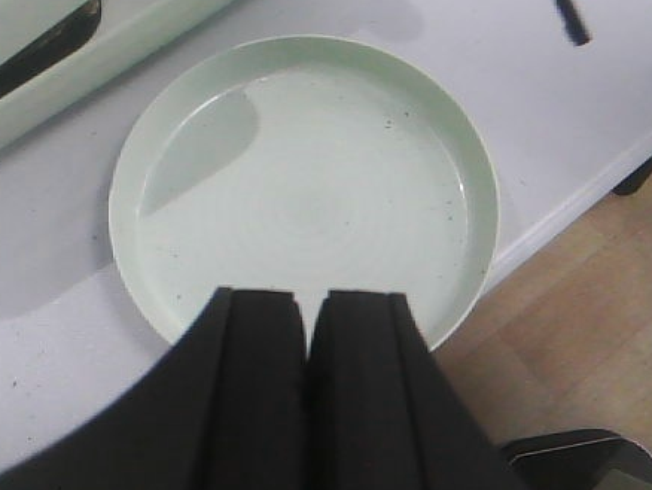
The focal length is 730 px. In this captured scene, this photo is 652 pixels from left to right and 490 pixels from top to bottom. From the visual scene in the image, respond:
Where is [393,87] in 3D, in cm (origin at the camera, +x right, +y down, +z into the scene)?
(3.6, -8.4, 38.2)

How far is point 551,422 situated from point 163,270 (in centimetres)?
89.6

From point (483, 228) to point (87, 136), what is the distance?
0.208 meters

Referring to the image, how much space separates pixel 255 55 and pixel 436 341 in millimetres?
174

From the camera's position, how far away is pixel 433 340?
0.329 meters

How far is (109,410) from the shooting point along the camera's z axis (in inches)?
3.25

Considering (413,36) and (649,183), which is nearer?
(413,36)

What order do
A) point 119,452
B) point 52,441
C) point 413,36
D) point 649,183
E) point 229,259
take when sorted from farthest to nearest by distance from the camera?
point 649,183, point 413,36, point 229,259, point 52,441, point 119,452

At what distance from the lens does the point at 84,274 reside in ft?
1.152

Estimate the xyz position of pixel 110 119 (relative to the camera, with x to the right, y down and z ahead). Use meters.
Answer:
(-0.114, -0.066, 0.381)

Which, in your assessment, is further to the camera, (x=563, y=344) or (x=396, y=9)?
(x=563, y=344)

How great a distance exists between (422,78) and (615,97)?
0.359 feet

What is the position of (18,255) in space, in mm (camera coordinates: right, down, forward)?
(-148, 5, 354)

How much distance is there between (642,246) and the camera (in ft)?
3.986

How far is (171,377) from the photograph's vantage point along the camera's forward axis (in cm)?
8.9

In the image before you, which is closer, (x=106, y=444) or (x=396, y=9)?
(x=106, y=444)

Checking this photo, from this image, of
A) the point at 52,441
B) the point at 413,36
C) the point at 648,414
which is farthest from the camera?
the point at 648,414

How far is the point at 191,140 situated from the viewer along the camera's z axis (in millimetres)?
372

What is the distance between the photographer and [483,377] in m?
1.128

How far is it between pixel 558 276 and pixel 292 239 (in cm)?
92.3

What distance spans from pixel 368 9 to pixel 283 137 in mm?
101

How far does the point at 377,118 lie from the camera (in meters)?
0.380

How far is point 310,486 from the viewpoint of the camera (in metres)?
0.080
